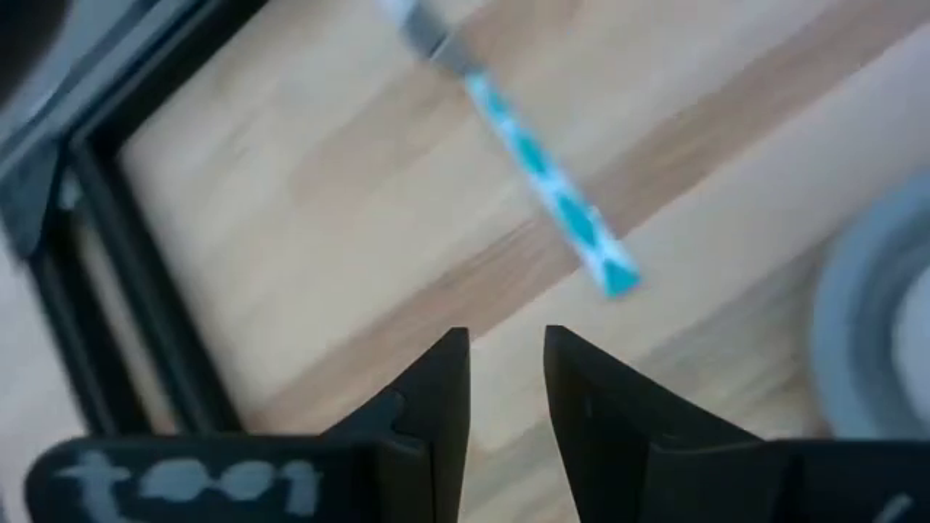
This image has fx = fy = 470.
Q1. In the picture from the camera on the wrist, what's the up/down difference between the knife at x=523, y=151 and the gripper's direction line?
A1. The knife at x=523, y=151 is 3.1 cm up.

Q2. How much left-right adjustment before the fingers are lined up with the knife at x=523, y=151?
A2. Something like 1.4 cm right.

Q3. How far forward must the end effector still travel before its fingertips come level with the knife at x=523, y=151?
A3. That'd be 11.9 cm.

